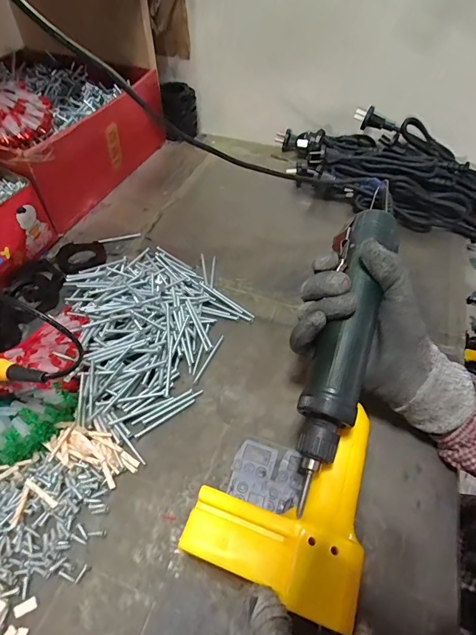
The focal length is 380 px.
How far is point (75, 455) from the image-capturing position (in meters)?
0.32

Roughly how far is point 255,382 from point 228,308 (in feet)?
0.31

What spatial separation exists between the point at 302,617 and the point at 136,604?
0.389 ft

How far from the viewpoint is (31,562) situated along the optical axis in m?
0.28

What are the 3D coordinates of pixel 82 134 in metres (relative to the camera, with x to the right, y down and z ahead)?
(-0.197, -0.232, 0.484)

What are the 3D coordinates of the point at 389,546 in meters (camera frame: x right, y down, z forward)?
(0.114, 0.173, 0.287)

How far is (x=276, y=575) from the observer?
0.23m

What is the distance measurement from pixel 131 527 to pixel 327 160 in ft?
1.70

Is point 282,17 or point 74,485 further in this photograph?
point 282,17

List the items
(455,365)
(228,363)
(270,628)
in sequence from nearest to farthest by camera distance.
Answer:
(270,628) < (455,365) < (228,363)

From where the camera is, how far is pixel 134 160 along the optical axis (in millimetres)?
698

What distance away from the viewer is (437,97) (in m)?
0.67

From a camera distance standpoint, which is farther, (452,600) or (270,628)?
(452,600)

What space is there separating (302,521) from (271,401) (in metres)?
0.12

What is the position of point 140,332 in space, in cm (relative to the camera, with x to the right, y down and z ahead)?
(-9.7, 1.5, 37.8)

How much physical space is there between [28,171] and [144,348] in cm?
25.8

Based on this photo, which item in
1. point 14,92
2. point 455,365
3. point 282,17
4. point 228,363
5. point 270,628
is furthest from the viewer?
point 282,17

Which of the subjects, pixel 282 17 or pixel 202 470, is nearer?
pixel 202 470

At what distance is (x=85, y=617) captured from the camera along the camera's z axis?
0.850 feet

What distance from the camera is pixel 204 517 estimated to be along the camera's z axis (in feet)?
0.85

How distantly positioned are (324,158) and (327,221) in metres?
0.09

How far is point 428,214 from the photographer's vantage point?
51.1 centimetres

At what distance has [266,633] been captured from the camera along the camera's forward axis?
0.20 meters
